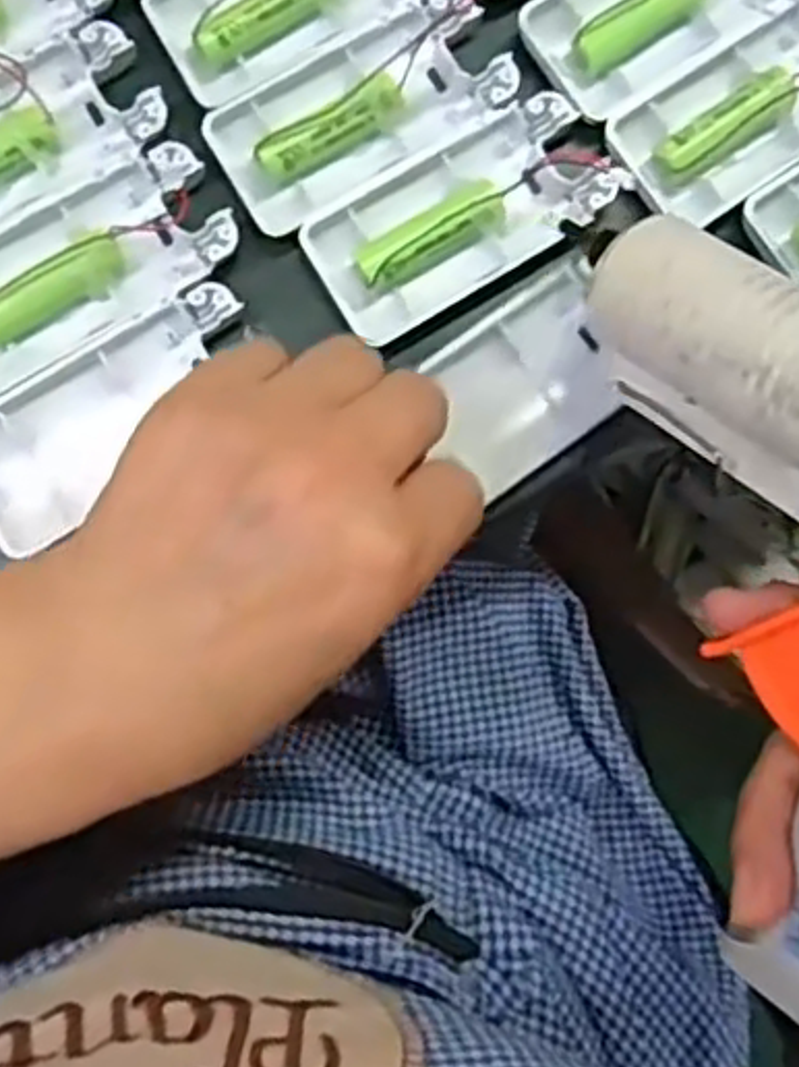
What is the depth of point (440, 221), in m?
0.353
